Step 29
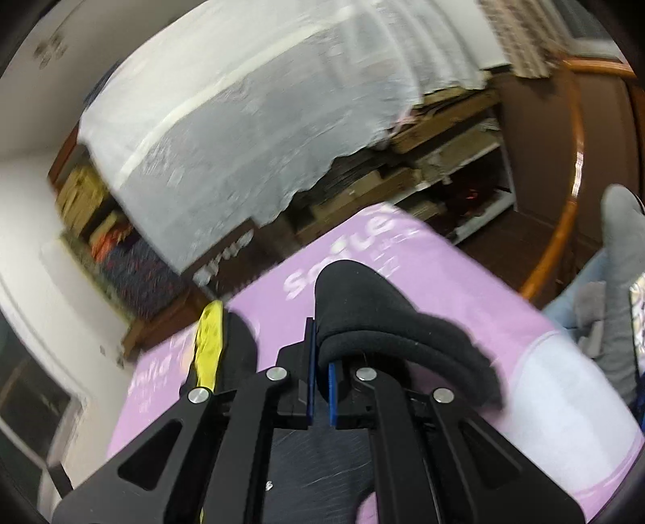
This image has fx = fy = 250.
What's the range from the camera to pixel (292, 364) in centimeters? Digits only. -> 8.7
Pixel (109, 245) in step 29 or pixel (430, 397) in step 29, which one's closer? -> pixel (430, 397) in step 29
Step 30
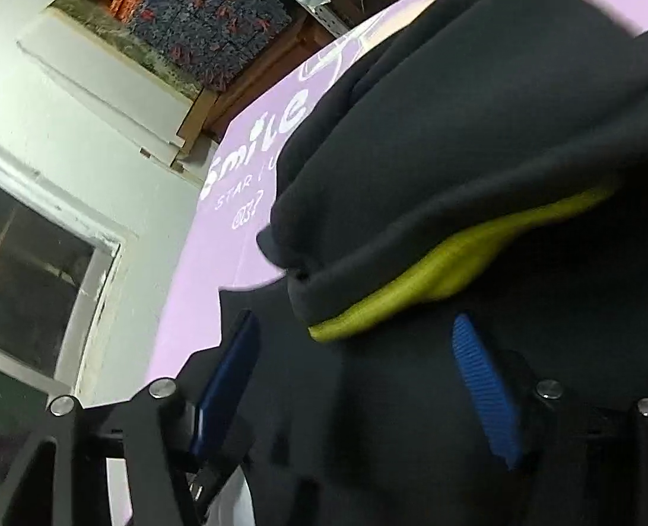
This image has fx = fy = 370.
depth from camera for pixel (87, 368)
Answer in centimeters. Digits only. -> 99.0
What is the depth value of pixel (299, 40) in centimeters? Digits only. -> 93.7
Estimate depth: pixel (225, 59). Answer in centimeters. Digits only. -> 118.6
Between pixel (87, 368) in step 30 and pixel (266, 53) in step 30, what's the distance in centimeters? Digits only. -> 122.0
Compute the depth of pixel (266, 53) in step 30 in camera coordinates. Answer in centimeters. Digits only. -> 108.7
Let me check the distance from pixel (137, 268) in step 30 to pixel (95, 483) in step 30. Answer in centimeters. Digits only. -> 122.7
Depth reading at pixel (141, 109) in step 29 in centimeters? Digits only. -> 72.7
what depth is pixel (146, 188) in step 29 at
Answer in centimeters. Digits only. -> 87.3
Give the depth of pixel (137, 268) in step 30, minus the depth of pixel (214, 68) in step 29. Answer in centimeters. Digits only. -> 39.9
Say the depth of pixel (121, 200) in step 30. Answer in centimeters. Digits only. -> 111.9
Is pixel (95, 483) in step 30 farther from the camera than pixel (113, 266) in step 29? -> no
